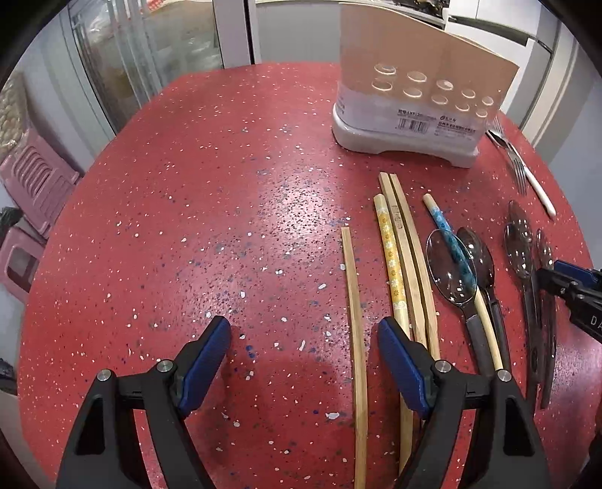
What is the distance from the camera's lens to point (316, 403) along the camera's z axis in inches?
3.92

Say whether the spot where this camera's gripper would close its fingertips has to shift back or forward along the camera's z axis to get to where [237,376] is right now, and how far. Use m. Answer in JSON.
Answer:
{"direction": "back", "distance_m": 0.024}

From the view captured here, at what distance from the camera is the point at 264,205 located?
0.514ft

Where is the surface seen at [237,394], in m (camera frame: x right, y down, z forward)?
(-0.034, 0.071, 0.102)

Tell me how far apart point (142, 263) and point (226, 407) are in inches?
4.45

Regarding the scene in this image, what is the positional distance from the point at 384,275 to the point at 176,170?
19.6 cm

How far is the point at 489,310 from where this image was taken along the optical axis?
115 mm

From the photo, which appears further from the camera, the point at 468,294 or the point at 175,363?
the point at 468,294

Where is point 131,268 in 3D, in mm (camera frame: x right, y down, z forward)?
(-126, 8, 136)

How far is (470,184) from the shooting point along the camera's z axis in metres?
0.170

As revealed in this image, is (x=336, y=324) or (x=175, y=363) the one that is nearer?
(x=175, y=363)

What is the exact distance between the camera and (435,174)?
6.81 inches

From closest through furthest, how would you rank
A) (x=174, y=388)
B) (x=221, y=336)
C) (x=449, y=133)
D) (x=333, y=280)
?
(x=174, y=388)
(x=221, y=336)
(x=333, y=280)
(x=449, y=133)

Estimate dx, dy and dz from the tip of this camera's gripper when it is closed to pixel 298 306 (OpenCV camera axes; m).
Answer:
(-0.003, -0.008, -0.007)

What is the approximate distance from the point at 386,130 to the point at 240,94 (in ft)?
0.722

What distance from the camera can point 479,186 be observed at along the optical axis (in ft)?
0.557

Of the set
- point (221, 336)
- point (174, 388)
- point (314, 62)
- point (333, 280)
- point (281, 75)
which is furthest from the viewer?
point (314, 62)

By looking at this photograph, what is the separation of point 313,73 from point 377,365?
410 mm

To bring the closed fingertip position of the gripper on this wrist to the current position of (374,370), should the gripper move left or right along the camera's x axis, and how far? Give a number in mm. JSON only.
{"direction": "right", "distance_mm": 37}

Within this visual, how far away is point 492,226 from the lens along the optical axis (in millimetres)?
148

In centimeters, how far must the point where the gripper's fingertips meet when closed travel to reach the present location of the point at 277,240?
4.9

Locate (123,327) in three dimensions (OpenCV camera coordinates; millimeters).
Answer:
(-121, 47, 116)

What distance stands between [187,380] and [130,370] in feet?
0.277

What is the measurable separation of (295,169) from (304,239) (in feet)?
0.212

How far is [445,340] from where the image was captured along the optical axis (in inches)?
4.36

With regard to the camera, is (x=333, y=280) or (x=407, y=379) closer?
(x=407, y=379)

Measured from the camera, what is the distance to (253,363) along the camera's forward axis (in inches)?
4.31
